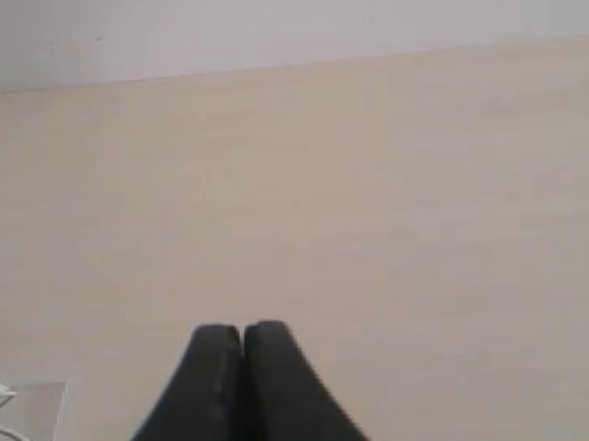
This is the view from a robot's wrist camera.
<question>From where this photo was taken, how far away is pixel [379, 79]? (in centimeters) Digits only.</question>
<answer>67.5</answer>
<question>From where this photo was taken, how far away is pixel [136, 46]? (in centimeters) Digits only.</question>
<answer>69.0</answer>
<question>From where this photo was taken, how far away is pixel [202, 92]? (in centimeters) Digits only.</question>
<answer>67.7</answer>
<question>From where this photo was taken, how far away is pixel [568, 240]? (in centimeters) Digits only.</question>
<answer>47.5</answer>
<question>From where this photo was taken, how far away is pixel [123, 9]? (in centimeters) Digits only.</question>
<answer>66.8</answer>
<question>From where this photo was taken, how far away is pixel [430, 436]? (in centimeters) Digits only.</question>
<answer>36.4</answer>
